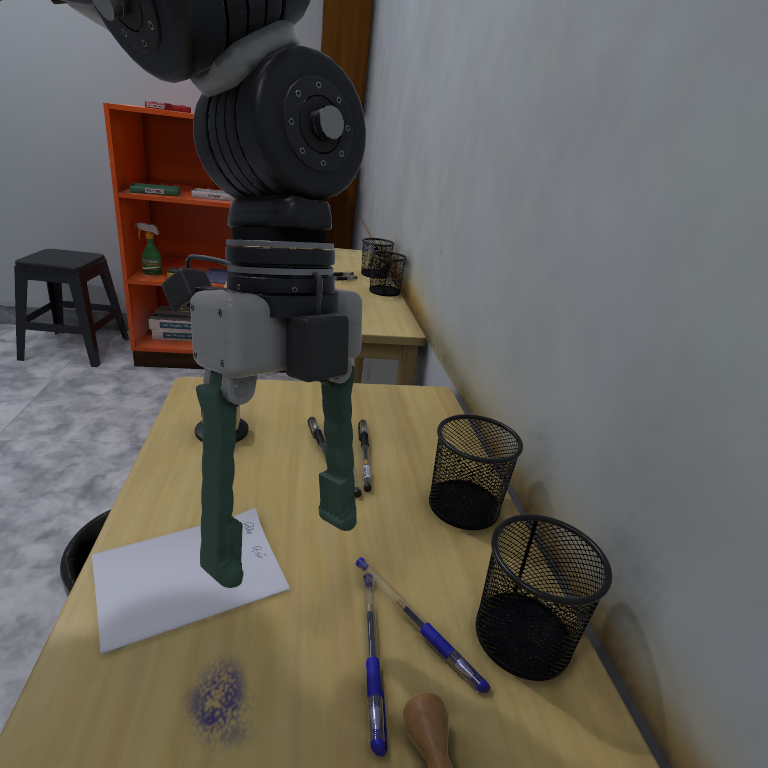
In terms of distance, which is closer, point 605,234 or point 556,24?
point 605,234

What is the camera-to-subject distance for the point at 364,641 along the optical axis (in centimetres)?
42.1

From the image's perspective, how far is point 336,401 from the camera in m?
0.354

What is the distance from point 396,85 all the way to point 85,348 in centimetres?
193.6

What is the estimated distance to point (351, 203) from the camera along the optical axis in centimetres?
248.6

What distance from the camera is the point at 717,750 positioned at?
329mm

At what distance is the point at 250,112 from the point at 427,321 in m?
0.865

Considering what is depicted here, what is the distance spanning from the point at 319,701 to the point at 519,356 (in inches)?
17.17

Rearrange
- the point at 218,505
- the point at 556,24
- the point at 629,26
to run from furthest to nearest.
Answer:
the point at 556,24, the point at 629,26, the point at 218,505

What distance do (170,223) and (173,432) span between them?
2224mm

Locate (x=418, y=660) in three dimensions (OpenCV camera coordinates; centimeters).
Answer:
(2.8, 22.3, 41.2)

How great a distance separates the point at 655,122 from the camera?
1.347ft

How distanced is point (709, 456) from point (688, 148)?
22.4 centimetres

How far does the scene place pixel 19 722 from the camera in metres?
0.338

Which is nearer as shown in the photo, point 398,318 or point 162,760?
point 162,760

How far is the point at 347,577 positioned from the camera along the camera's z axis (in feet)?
1.571

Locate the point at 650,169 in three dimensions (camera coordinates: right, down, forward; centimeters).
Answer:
(21.6, -17.4, 41.4)

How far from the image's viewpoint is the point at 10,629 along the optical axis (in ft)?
3.877

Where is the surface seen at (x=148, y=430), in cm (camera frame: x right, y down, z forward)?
(-90.4, 17.8, 195.8)

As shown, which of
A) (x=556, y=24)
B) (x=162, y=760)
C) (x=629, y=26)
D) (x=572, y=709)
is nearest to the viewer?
(x=162, y=760)

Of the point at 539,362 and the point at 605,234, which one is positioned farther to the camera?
the point at 539,362

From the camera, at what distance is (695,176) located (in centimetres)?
36.7

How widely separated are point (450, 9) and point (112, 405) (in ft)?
6.038
